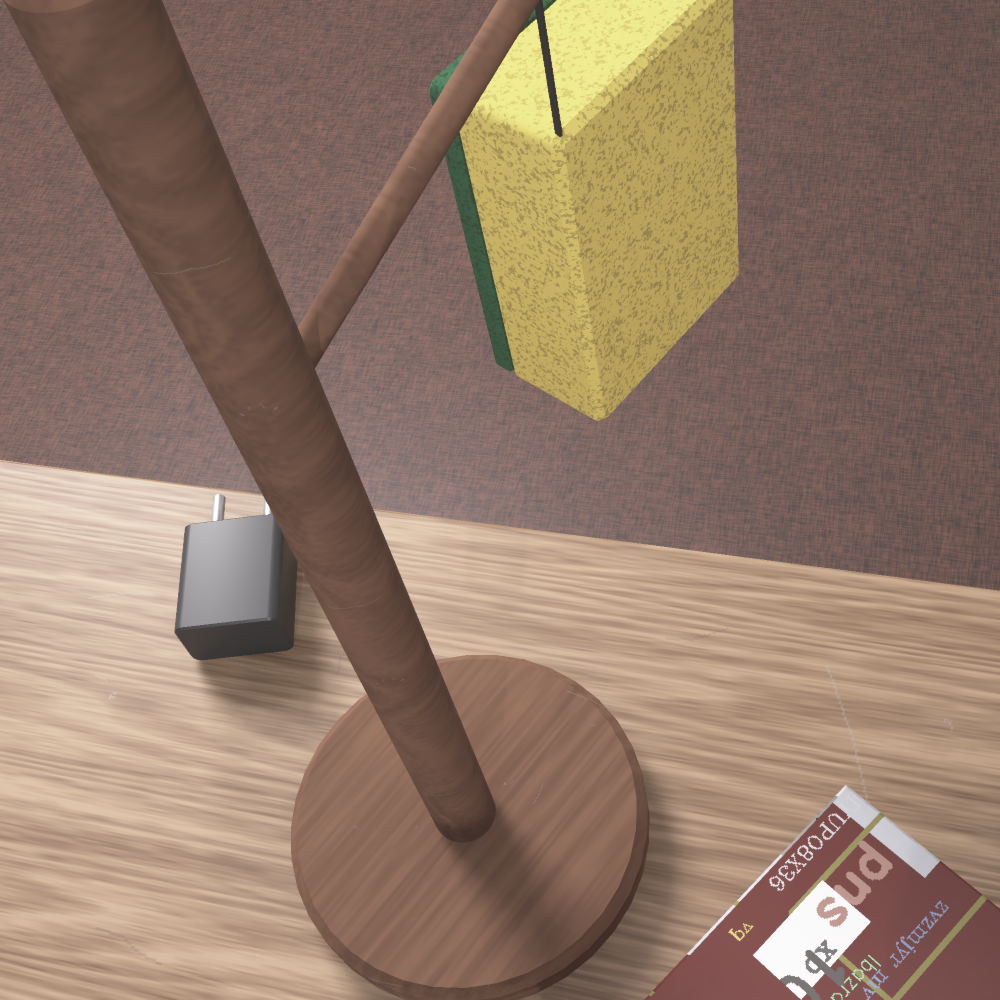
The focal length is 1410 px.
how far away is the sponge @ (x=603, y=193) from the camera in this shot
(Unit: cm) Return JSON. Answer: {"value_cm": 31.1}
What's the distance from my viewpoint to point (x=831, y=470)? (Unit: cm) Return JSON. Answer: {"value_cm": 127.9}
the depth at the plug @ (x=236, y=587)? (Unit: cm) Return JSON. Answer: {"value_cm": 46.9}
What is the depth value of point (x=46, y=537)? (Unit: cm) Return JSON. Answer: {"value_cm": 52.2}
